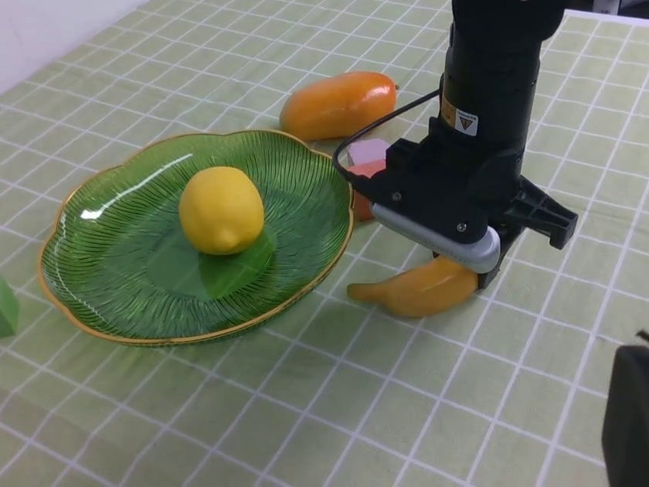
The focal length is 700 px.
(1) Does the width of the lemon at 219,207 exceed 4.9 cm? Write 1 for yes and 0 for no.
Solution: 1
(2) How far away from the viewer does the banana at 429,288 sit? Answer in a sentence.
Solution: The depth is 49.8 cm.
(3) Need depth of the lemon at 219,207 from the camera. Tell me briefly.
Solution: 53.7 cm or so.
